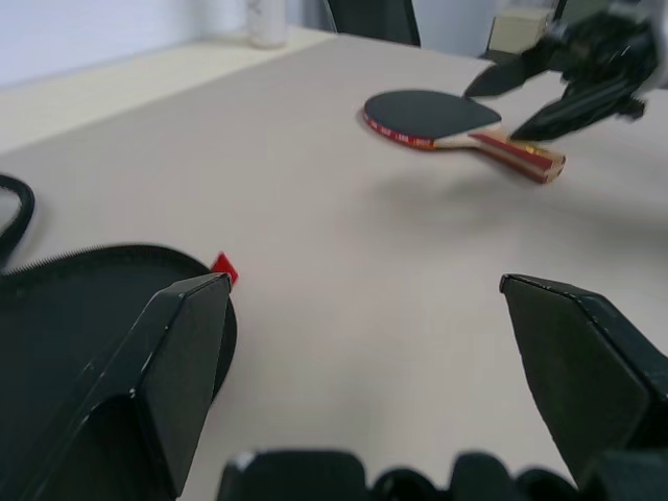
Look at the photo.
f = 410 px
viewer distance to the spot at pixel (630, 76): 255 millimetres
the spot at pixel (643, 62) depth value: 252 millimetres
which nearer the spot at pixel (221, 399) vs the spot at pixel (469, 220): The spot at pixel (221, 399)
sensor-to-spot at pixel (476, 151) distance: 433 millimetres
